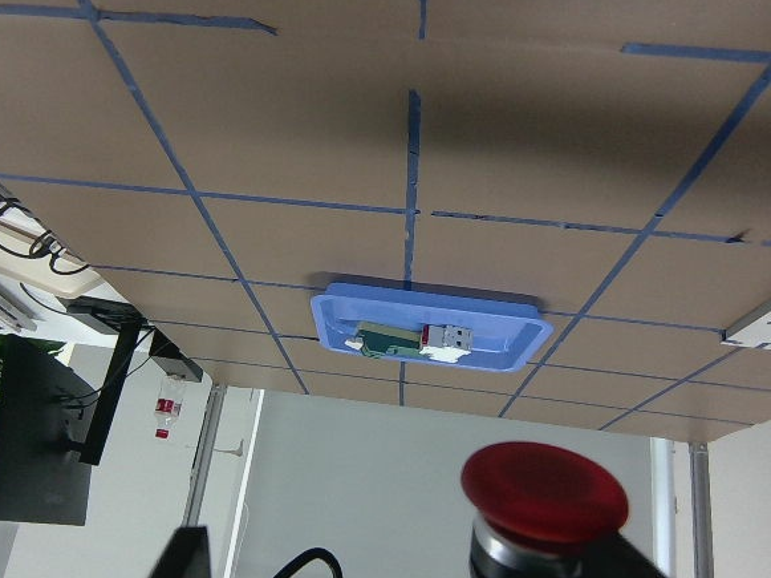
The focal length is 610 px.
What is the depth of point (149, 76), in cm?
50.2
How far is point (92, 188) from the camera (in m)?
0.691
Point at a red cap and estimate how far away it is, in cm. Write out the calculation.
Location: (539, 493)
Edge pixels: (464, 466), (620, 526)
Apparent size = √((620 − 464)² + (526 − 466)²) = 167 px
Actual size ≈ 4.0 cm
Depth = focal length × actual size / apparent size = 610 × 4.0 / 167 = 14.6 cm
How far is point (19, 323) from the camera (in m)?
1.488
